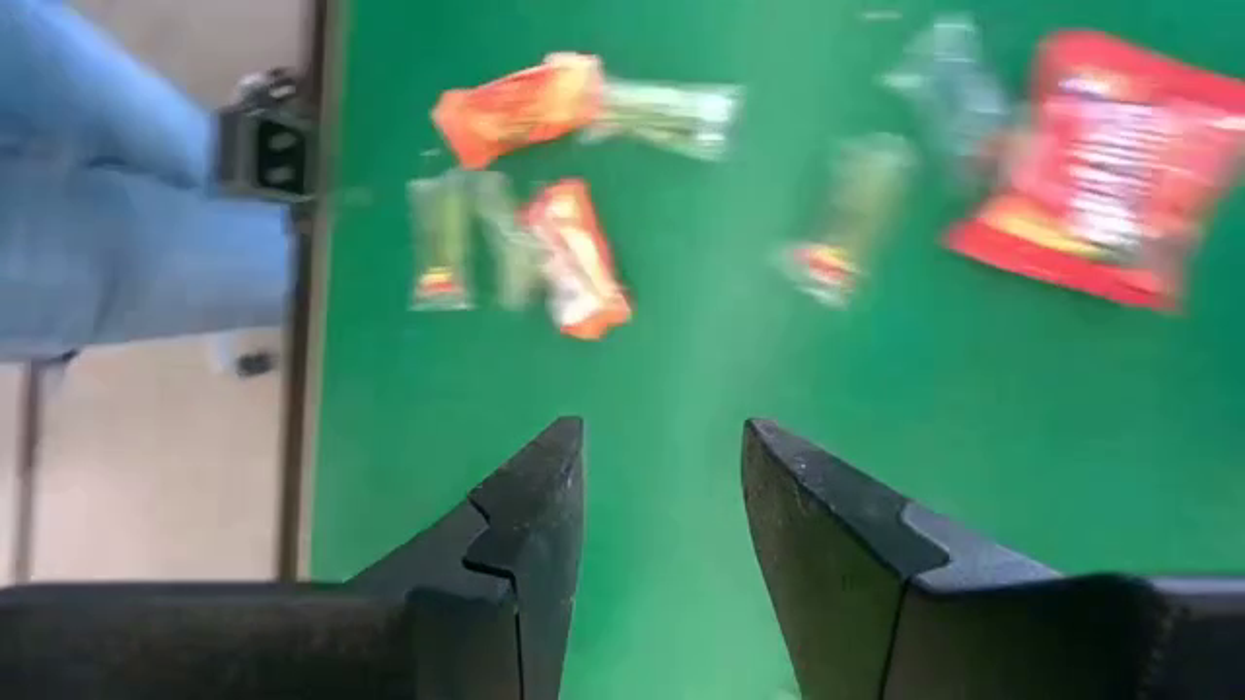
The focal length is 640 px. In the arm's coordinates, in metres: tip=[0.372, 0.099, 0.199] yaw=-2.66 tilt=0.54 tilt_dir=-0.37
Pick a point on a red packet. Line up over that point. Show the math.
Red packet: pixel (1090, 160)
Where the gripper would land: (796, 399)
Offset right in the image ~ 0.113 m
Offset up in the image ~ 0.095 m
Image right, in the arm's axes = (cos(yaw), sin(yaw)) = (cos(-2.66), sin(-2.66)) = (-0.886, -0.463)
Image up, in the arm's axes = (-sin(yaw), cos(yaw)) = (0.463, -0.886)
Move = offset right * image right + offset up * image up = 0.113 * (-0.886, -0.463) + 0.095 * (0.463, -0.886) = (-0.056, -0.136) m
New position = tip + move = (0.372, 0.099) + (-0.056, -0.136) = (0.316, -0.037) m
Length of the move = sqrt((-0.056)**2 + (-0.136)**2) = 0.147 m
Lined up already (within 0.02 m)? 0.147 >= 0.02, so no
